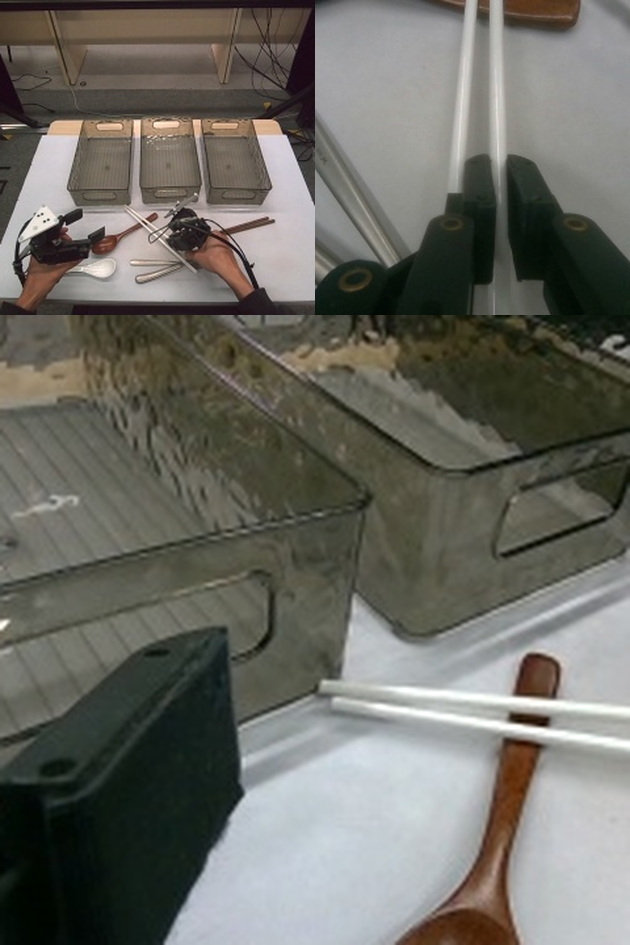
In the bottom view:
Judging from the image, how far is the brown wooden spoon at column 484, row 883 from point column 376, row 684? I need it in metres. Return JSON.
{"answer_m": 0.088}
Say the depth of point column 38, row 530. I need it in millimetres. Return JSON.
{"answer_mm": 323}
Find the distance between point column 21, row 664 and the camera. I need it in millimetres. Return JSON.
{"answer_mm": 261}
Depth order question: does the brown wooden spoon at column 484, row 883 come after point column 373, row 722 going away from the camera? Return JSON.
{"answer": false}
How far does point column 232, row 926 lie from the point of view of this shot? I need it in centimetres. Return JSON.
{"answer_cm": 19.5}
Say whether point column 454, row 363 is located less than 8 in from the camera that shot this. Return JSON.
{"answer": false}
